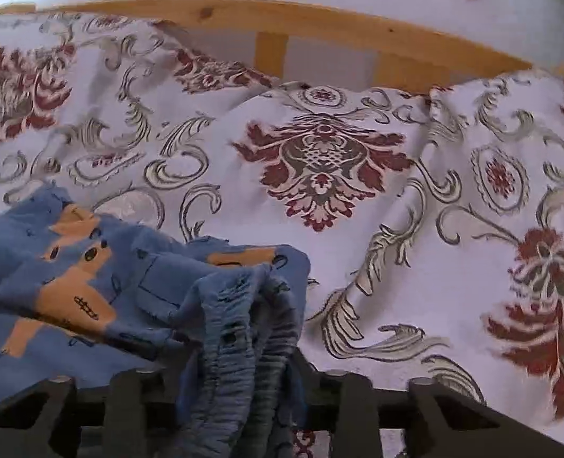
Q1. Distance from camera to point [375, 279] minus distance to point [435, 437]: what is it? Tell me briefly.
A1. Close to 0.179 m.

Q2. I'd like the distance from the camera to point [415, 210]. Tell me briefly.
A2. Roughly 0.293 m.

Q3. camera to point [528, 116] distance pls
Tell me briefly.
A3. Depth: 0.367 m.

